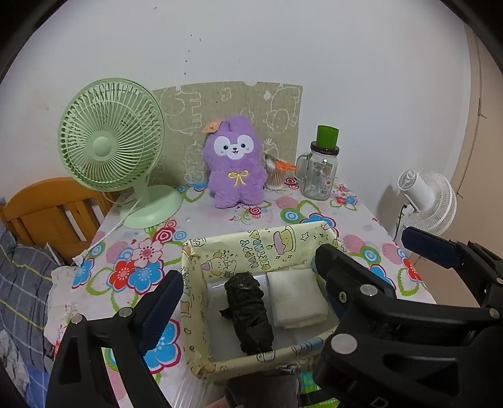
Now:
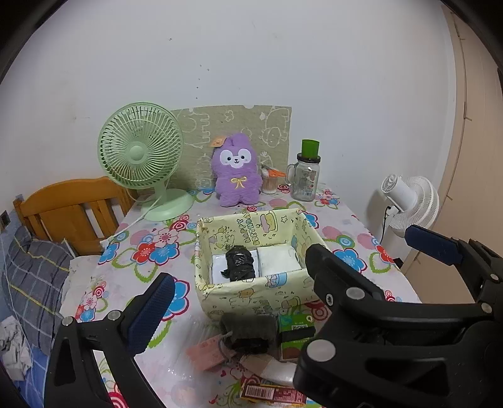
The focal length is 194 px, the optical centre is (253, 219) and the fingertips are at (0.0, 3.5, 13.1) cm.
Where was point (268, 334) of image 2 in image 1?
[288, 402]
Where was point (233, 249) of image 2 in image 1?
[235, 279]
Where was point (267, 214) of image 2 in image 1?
[283, 232]
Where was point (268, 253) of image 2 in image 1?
[281, 280]
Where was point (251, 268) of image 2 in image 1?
[261, 306]
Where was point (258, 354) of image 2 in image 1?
out of view
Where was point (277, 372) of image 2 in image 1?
out of view
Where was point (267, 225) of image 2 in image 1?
[282, 245]
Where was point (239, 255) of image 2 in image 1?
[243, 289]
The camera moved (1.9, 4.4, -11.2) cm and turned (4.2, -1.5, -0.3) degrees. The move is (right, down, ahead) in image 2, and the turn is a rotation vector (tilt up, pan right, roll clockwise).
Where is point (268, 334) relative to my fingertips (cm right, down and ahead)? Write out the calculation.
Match in image 1: (288, 402)
Lens distortion: too large to triangulate
Depth ≈ 22.1 cm
Right of the camera ≈ 1.9 cm
Down from the camera ≈ 15.0 cm
From the fingertips = (right, down, depth) - fingertips = (1.9, 15.0, 22.1) - (0.0, 3.5, 13.1) = (1.9, 11.5, 9.0) cm
Between the fingers? no
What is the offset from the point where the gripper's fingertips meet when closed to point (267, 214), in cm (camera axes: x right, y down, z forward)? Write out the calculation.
Match in image 1: (283, 232)
Lens distortion: small
Without the rotation = (283, 232) rotated by (-4.2, 1.5, 0.3) degrees = (288, 247)
Shift in y = 247 - 214 = 33 px
Pixels from centre = 247 - 219 = 28 px
Depth = (focal length · move down - pixels from centre · move ahead) / shift = (194 · 4.4 - 28 · (-11.2)) / 33 = (853.6 - (-313.6)) / 33 = 1167.2 / 33 = 35.4 cm
Right of the camera = (x - centre x) · depth / focal length = (267 - 253) · 35.4 / 194 = 2.6 cm
Down from the camera = (y - centre y) · depth / focal length = (214 - 219) · 35.4 / 194 = -0.9 cm
From the fingertips = (right, down, depth) - fingertips = (2.6, -0.9, 35.4) - (0.0, 3.5, 13.1) = (2.6, -4.4, 22.3) cm
Between the fingers? no
